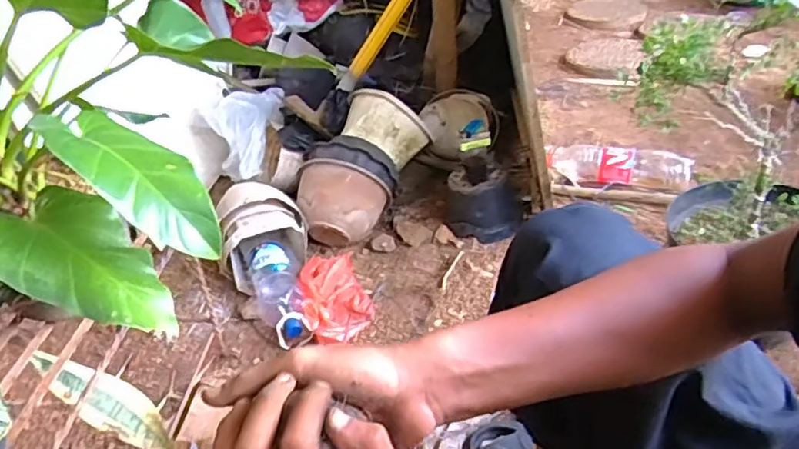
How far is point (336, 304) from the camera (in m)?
1.15
